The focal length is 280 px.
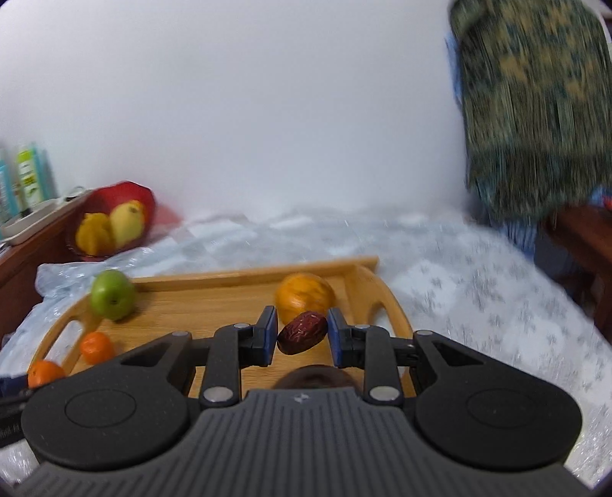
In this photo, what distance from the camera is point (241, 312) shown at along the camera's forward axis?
0.932ft

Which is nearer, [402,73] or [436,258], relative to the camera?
[436,258]

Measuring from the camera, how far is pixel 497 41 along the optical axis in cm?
37.3

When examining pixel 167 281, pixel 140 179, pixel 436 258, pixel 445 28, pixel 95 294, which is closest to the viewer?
pixel 95 294

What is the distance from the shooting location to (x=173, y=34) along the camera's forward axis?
45.6 centimetres

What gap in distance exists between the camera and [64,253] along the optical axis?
0.459 meters

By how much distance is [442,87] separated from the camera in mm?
509

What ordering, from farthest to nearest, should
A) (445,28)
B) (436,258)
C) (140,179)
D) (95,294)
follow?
(140,179) → (445,28) → (436,258) → (95,294)

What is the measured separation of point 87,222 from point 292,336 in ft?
1.549

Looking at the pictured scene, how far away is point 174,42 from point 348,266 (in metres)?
0.598

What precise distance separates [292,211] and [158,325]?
0.414 m

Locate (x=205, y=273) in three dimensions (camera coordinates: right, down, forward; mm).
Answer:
(-117, 35, 330)

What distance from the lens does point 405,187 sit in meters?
0.621

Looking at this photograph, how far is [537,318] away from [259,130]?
1.933 feet

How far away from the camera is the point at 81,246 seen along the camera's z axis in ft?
1.408

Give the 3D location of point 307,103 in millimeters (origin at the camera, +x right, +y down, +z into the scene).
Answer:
(10, -292, 543)

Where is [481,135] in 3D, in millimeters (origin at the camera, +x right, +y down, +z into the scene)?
(377, -229, 484)

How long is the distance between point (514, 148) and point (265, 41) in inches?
21.28

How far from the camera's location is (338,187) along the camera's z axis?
2.055 ft

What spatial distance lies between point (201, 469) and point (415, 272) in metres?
0.339

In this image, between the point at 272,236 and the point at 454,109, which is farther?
the point at 454,109

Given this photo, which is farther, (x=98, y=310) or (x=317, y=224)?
(x=317, y=224)

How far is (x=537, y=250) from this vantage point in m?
0.475
